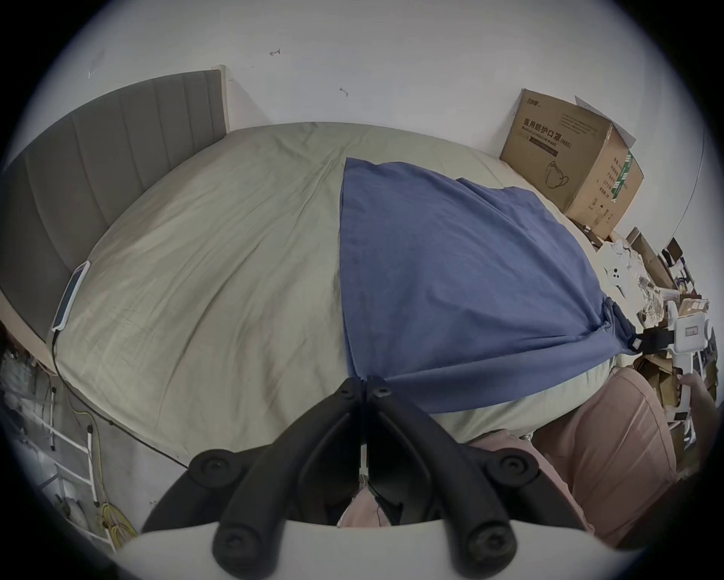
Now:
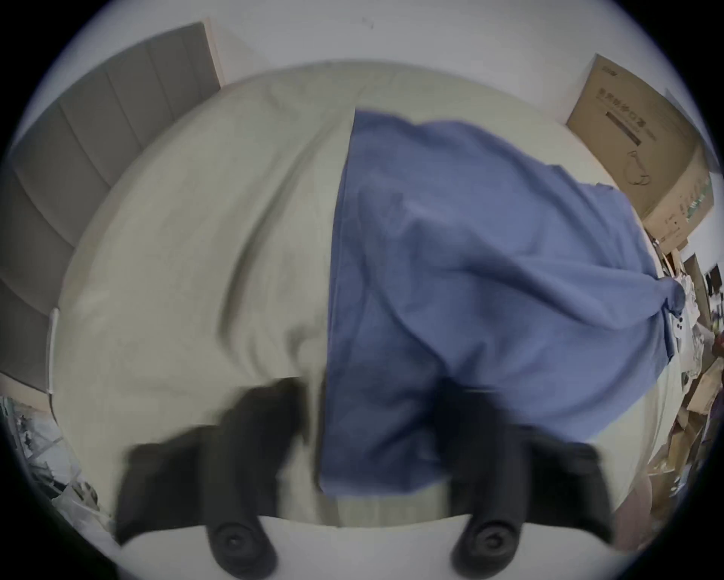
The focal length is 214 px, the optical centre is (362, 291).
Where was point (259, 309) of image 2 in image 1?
[316, 225]
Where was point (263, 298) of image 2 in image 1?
[318, 222]
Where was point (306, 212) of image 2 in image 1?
[331, 198]
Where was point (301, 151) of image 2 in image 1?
[320, 177]
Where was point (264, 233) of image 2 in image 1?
[313, 204]
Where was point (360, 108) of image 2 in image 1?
[346, 158]
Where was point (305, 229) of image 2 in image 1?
[332, 203]
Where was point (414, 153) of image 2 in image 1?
[376, 179]
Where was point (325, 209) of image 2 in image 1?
[339, 198]
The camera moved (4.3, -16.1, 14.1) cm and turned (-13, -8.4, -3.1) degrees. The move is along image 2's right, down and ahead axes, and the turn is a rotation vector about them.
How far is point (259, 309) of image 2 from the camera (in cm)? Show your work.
Same point in image 1: (316, 225)
Lens distortion: too large to triangulate
Estimated depth ≈ 11.3 cm
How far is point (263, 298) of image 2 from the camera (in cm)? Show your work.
Same point in image 1: (318, 222)
Lens distortion: small
Without the rotation = (318, 222) rotated by (13, 8.4, 3.1) degrees = (353, 163)
Parallax in y = 163 - 298 = -135 px
Pixels from centre = 163 - 291 = -128 px
Depth = (focal length × move down - pixels from centre × move ahead) / parallax = (214 × (-16.1) - (-128) × 14.1) / (-135) = (-3445.4 - (-1804.8)) / (-135) = -1640.6 / (-135) = 12.2 cm
